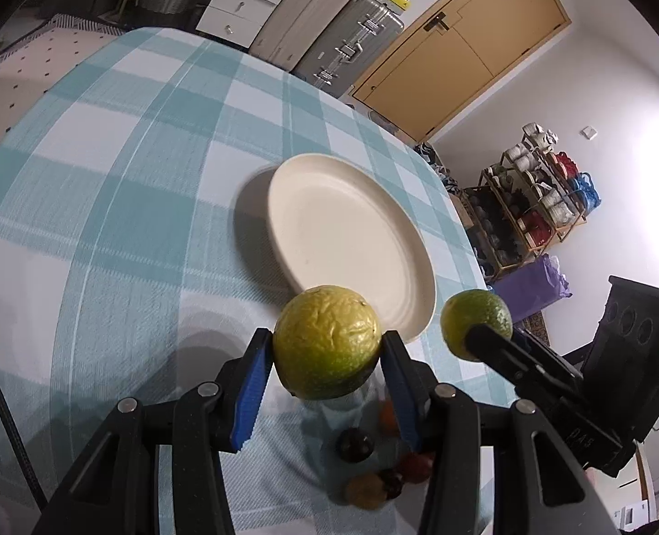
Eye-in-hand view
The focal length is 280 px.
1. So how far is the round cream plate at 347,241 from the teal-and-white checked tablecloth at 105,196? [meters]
That's roughly 0.208 m.
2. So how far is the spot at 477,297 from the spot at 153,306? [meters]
That's roughly 0.191 m.
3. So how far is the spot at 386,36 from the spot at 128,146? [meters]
That's roughly 1.594 m.
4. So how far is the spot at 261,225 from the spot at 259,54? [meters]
That's roughly 1.537 m.
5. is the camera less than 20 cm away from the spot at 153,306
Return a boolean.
True
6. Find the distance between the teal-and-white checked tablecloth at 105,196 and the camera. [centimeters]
It's 13.7 cm away.
